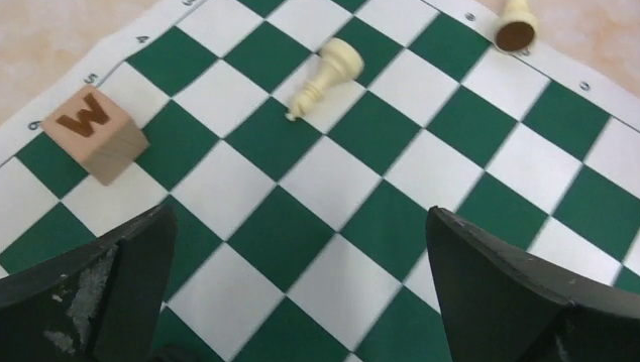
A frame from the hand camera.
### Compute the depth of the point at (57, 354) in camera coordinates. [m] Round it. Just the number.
0.08

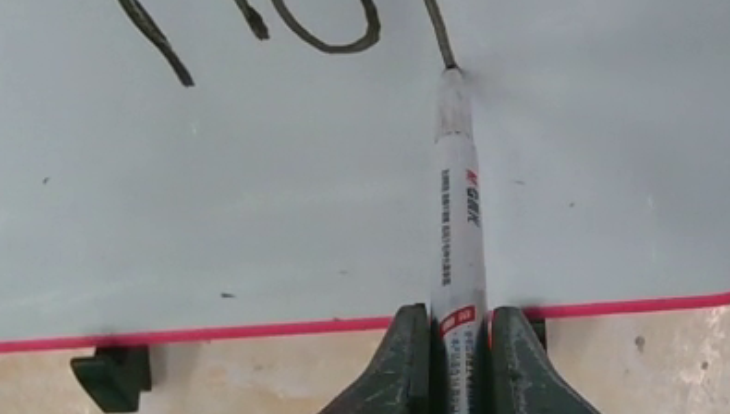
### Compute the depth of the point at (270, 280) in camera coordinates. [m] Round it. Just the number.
0.27

